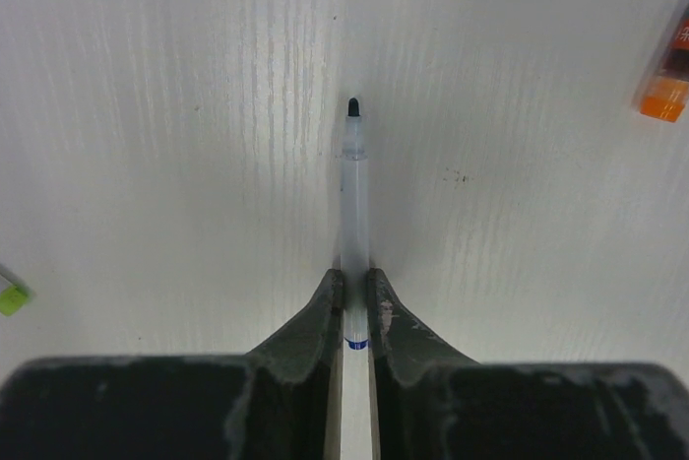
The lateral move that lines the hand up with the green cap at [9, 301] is 13 centimeters to the left.
